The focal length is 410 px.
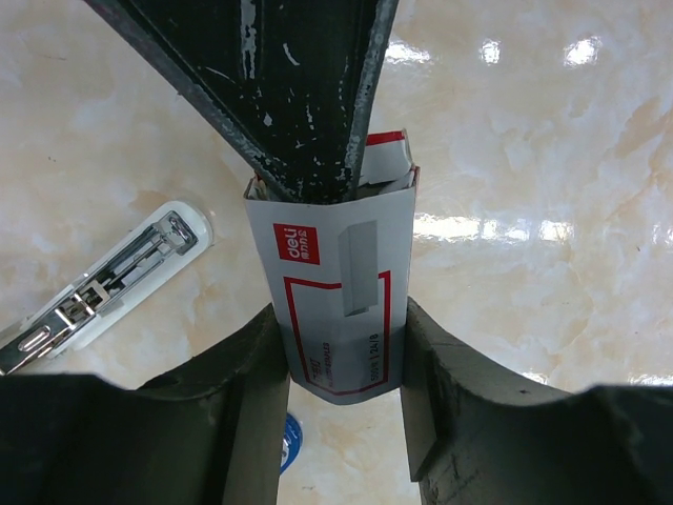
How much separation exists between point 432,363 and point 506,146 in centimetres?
14.4

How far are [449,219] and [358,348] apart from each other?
114 mm

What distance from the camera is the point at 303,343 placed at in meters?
0.112

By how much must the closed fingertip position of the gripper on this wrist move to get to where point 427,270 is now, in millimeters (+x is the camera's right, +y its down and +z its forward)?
(42, -10, 59)

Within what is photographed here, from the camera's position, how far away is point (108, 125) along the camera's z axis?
20.1cm

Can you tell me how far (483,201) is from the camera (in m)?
0.200

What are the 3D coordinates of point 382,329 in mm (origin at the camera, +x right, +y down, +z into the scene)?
(11, 20, 108)

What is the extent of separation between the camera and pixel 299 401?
228mm

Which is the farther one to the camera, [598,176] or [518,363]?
[518,363]

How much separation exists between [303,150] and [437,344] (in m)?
0.053

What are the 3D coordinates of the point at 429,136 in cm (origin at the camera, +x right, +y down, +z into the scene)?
(4.2, -5.6, 19.5)

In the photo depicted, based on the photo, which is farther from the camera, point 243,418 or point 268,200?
point 268,200

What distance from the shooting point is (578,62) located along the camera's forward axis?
18.5 cm

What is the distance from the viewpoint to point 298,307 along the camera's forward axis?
0.106 metres

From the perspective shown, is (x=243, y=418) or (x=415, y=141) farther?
(x=415, y=141)

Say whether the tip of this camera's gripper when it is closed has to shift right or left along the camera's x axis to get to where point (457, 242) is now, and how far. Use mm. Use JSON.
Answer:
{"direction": "right", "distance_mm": 57}

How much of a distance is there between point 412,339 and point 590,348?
0.523ft

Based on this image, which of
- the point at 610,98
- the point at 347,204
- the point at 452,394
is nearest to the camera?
the point at 452,394

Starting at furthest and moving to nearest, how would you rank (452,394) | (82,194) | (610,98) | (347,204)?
(82,194) > (610,98) > (347,204) > (452,394)

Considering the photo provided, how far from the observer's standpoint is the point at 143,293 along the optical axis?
0.210 m

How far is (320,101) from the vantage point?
0.075 meters

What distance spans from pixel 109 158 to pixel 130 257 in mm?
58

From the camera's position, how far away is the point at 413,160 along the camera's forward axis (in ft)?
0.648

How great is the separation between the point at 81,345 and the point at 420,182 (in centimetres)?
19.4

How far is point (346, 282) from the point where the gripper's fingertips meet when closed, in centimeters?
5.4

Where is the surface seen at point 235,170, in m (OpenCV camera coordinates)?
(-0.053, -0.041, 0.202)

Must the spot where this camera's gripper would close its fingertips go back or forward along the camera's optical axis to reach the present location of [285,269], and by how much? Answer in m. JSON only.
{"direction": "back", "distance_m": 0.049}
